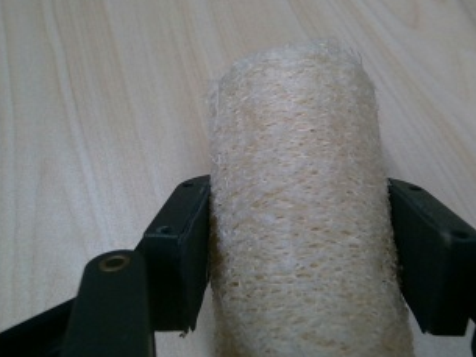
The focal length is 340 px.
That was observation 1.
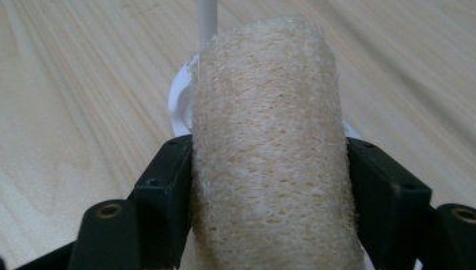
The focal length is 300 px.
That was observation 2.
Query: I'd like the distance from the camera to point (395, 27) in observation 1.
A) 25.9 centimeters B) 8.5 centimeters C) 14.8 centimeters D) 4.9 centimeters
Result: C
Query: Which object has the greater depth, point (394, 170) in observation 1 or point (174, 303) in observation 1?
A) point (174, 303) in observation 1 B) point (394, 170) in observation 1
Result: B
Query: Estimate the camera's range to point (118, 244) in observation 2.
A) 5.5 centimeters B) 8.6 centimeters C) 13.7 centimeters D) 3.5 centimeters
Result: A
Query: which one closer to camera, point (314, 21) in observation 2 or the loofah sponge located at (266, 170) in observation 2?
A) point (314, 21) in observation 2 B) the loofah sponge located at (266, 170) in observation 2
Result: B
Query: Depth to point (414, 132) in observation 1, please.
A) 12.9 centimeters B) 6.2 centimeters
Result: A
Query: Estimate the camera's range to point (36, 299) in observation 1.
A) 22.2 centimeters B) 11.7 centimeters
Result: B
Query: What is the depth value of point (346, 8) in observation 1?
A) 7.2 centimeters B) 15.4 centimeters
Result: B
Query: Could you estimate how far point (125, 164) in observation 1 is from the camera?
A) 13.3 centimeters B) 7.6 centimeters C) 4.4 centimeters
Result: A
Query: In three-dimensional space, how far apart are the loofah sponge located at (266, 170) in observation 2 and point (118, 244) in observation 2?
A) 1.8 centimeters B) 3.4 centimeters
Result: B
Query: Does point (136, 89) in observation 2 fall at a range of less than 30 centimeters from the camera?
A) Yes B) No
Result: A
